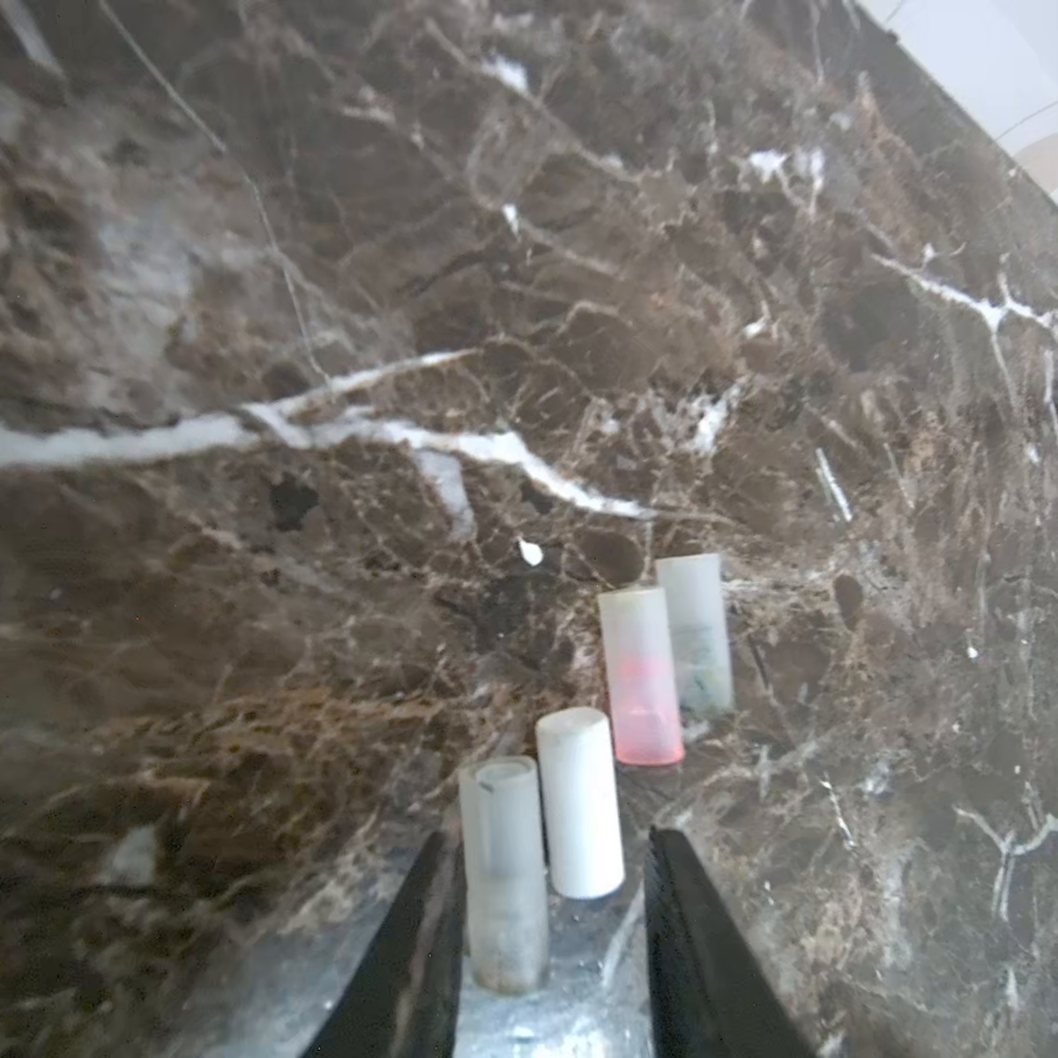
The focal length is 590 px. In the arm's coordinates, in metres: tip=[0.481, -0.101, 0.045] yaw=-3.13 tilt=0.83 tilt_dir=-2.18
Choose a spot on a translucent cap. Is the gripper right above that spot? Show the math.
Translucent cap: pixel (505, 881)
Going straight down, the gripper lands at: (506, 835)
Error right in the picture: about 0.001 m
Error up in the picture: about -0.008 m
Picture right, in the arm's axes = (cos(yaw), sin(yaw)) = (cos(-3.13), sin(-3.13)) = (-1.000, -0.012)
Picture up, in the arm's axes = (-sin(yaw), cos(yaw)) = (0.012, -1.000)
Move = error right * picture right + error up * picture up = 0.001 * (-1.000, -0.012) + (-0.008) * (0.012, -1.000) = (-0.001, 0.008) m
Target = tip + move = (0.481, -0.101) + (-0.001, 0.008) = (0.480, -0.093) m
Length of the move = sqrt((-0.001)^2 + 0.008^2) = 0.008 m
Lined up (within 0.02 m)? 0.008 < 0.02, so yes
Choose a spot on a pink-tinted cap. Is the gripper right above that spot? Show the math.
Pink-tinted cap: pixel (642, 677)
Going straight down, the gripper lands at: (506, 835)
Error right in the picture: about 0.033 m
Error up in the picture: about 0.026 m
Picture right, in the arm's axes = (cos(yaw), sin(yaw)) = (cos(-3.13), sin(-3.13)) = (-1.000, -0.012)
Picture up, in the arm's axes = (-sin(yaw), cos(yaw)) = (0.012, -1.000)
Move = error right * picture right + error up * picture up = 0.033 * (-1.000, -0.012) + 0.026 * (0.012, -1.000) = (-0.033, -0.026) m
Target = tip + move = (0.481, -0.101) + (-0.033, -0.026) = (0.448, -0.127) m
Length of the move = sqrt((-0.033)^2 + (-0.026)^2) = 0.042 m
Lined up (within 0.02 m)? 0.042 >= 0.02, so no
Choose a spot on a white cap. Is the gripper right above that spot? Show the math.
White cap: pixel (578, 805)
Going straight down, the gripper lands at: (506, 835)
Error right in the picture: about 0.015 m
Error up in the picture: about 0.004 m
Picture right, in the arm's axes = (cos(yaw), sin(yaw)) = (cos(-3.13), sin(-3.13)) = (-1.000, -0.012)
Picture up, in the arm's axes = (-sin(yaw), cos(yaw)) = (0.012, -1.000)
Move = error right * picture right + error up * picture up = 0.015 * (-1.000, -0.012) + 0.004 * (0.012, -1.000) = (-0.015, -0.004) m
Target = tip + move = (0.481, -0.101) + (-0.015, -0.004) = (0.466, -0.105) m
Length of the move = sqrt((-0.015)^2 + (-0.004)^2) = 0.016 m
Lined up (within 0.02 m)? 0.016 < 0.02, so yes
